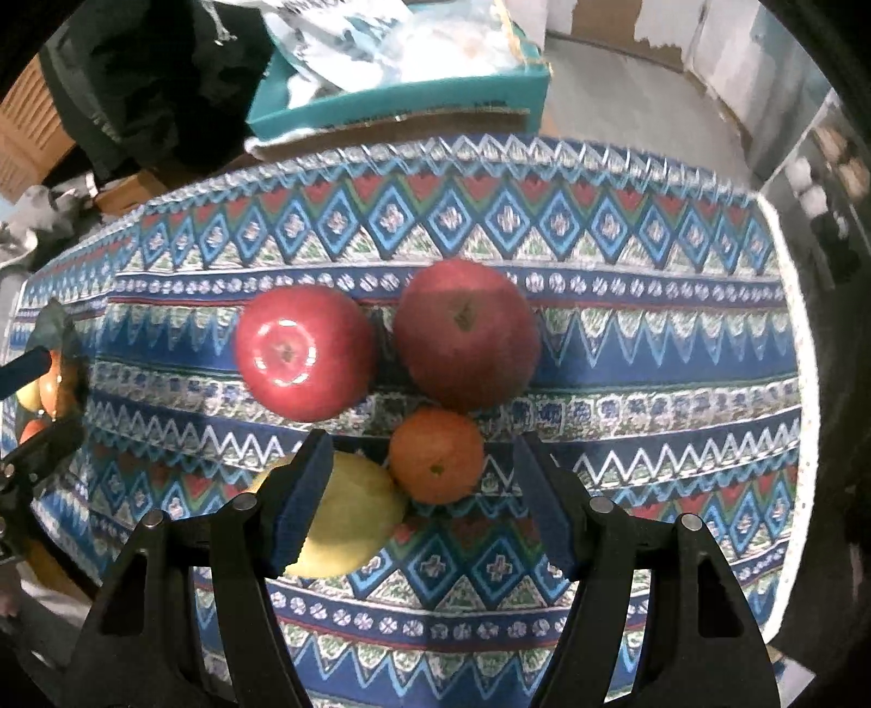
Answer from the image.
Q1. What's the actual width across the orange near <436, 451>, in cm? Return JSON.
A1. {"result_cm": 4.2}

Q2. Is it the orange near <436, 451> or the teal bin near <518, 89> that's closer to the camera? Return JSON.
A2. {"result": "orange"}

